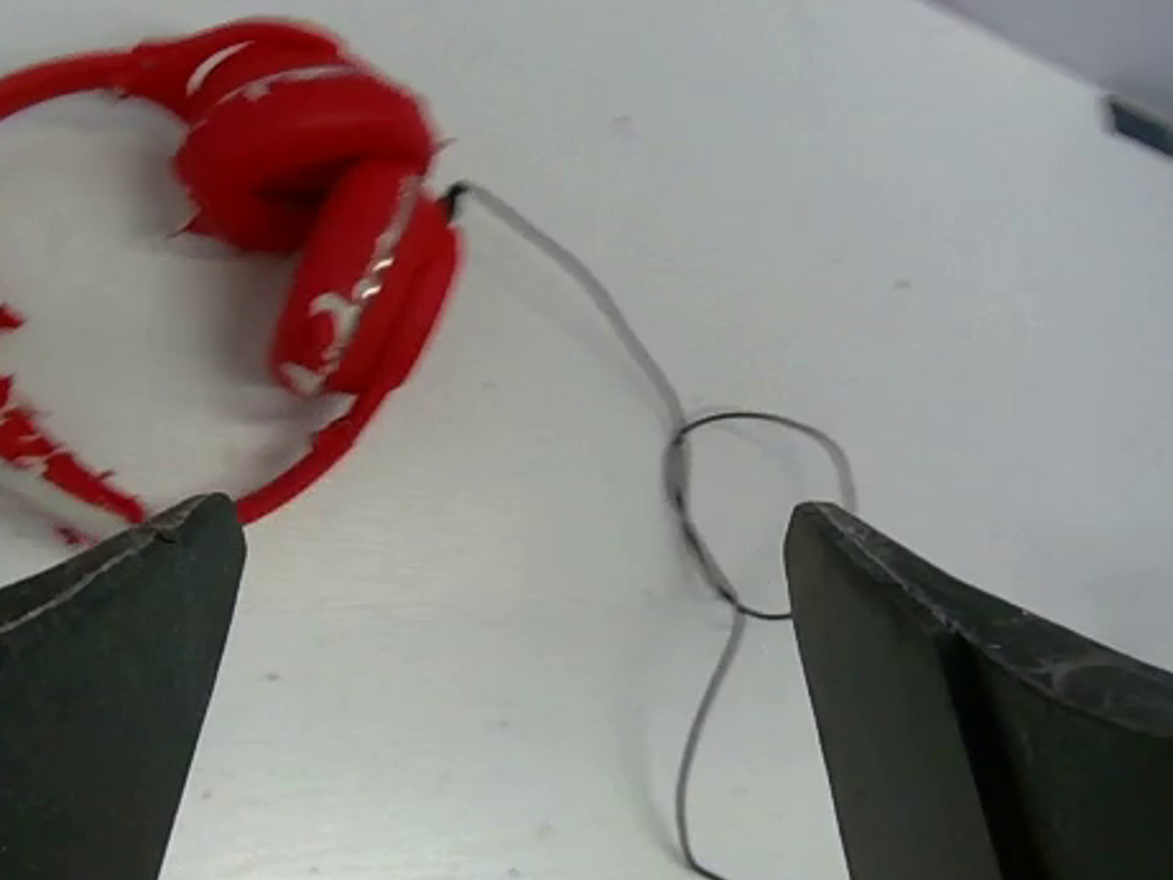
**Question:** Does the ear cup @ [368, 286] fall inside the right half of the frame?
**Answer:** No.

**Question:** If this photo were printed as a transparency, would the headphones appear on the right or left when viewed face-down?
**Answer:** Right.

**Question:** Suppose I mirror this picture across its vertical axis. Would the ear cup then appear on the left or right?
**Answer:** Right.

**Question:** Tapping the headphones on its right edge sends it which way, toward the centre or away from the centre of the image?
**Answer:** Away from the centre.

